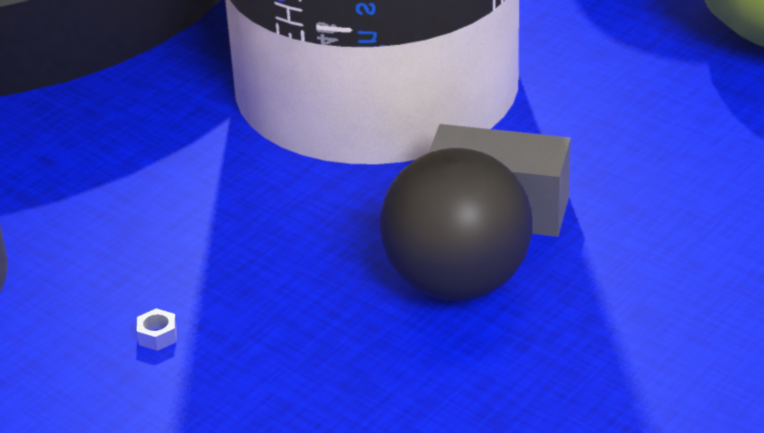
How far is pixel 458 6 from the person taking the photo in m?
0.515

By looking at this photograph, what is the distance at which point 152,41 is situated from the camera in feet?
1.936

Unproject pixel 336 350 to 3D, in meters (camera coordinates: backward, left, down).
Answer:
(-0.474, 0.012, 0.034)

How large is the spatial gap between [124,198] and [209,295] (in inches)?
2.07

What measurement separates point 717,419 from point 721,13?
161mm

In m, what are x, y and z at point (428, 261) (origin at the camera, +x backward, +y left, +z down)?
(-0.465, -0.012, 0.011)

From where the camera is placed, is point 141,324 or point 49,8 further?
point 49,8

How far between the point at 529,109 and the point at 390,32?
0.065 metres

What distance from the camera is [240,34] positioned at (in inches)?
21.21

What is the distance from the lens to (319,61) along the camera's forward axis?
0.520m

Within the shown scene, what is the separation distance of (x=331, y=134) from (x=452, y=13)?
51 mm

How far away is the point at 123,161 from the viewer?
545mm

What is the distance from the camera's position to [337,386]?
46.3cm

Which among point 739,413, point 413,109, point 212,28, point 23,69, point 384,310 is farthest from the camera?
point 212,28

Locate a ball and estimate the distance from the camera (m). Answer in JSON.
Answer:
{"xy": [456, 224], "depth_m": 0.461}

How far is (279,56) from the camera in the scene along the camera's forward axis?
0.527 meters

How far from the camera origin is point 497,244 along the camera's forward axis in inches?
18.30

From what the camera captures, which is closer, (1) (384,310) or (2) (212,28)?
(1) (384,310)
